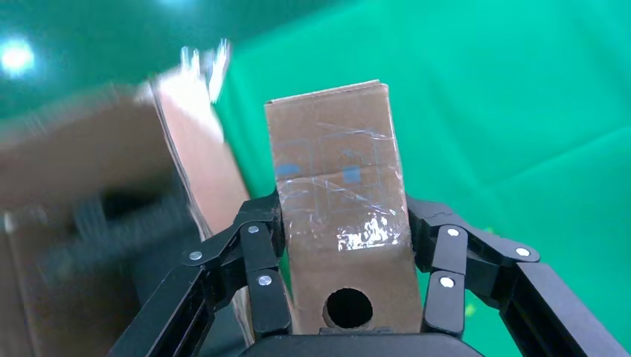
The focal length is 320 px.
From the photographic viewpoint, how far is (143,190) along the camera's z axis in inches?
16.45

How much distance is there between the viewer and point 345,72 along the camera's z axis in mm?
430

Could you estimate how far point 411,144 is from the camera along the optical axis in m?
0.408

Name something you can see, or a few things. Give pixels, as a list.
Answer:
- box (338, 149)
